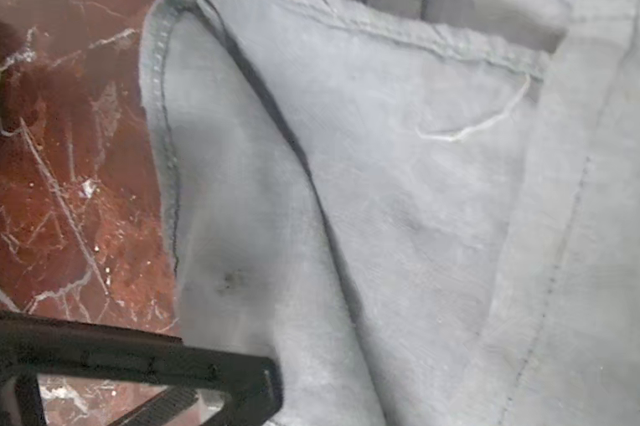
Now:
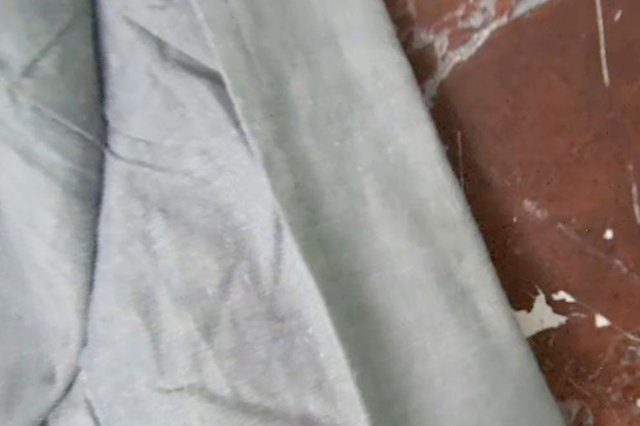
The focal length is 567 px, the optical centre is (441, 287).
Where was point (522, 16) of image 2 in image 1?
out of view
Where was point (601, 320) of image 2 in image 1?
out of view
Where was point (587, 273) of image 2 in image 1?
out of view
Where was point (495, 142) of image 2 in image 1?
out of view
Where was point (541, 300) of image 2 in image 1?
out of view
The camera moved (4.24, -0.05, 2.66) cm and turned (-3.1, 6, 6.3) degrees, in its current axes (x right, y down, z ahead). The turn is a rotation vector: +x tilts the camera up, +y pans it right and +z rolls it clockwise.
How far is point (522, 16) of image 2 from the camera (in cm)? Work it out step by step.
Same point in image 1: out of view, so can't triangulate
Estimated depth ≈ 12.7 cm
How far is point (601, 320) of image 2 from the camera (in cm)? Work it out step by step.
Same point in image 1: out of view, so can't triangulate
Estimated depth ≈ 12.6 cm
